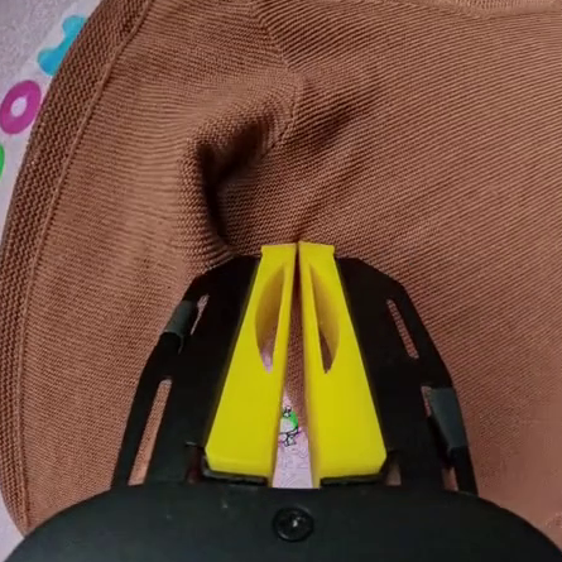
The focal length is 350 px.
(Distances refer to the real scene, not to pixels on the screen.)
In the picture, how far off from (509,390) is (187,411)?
21.7 cm

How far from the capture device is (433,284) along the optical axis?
0.196 m

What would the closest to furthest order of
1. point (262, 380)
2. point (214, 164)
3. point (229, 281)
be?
point (262, 380) → point (229, 281) → point (214, 164)

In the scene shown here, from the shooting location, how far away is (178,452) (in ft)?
0.213

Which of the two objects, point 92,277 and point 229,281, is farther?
point 92,277

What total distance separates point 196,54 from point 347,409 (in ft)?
0.664

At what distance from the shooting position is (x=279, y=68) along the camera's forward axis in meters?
0.179

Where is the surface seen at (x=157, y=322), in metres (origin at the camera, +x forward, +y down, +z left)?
(0.193, 0.024, 0.070)

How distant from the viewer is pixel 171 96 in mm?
182

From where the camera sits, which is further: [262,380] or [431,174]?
[431,174]

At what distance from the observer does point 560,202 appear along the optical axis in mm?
190

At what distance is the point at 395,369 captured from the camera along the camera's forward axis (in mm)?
81

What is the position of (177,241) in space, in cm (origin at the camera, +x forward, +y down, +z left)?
(17.3, -1.9, 5.2)

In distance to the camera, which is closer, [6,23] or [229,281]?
[229,281]

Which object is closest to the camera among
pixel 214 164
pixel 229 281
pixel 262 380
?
pixel 262 380

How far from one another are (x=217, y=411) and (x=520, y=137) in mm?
236

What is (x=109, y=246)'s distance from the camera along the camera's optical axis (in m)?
0.190

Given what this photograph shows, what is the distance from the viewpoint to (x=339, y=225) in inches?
7.56

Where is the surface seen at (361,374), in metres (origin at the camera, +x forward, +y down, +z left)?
(0.080, 0.022, -0.019)

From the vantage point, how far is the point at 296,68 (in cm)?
17.9

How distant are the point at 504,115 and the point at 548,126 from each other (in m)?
0.038

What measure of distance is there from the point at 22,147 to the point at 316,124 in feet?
0.639

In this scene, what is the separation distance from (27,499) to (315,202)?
0.308m
